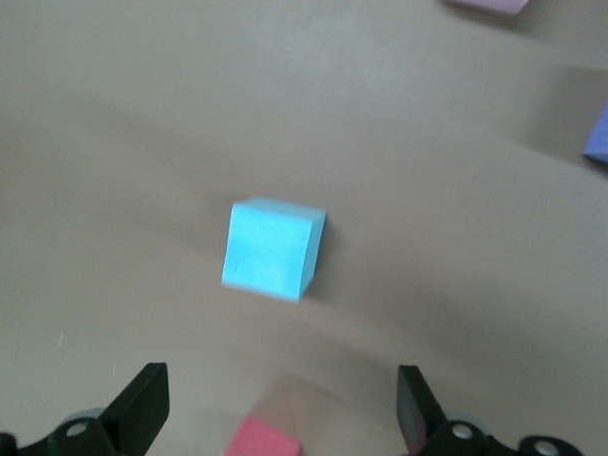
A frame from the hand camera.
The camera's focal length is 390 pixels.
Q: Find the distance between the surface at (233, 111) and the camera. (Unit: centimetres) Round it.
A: Roughly 34 cm.
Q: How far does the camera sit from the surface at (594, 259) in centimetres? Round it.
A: 29 cm or so.
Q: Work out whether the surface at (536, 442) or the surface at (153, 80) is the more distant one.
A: The surface at (153, 80) is the farther one.
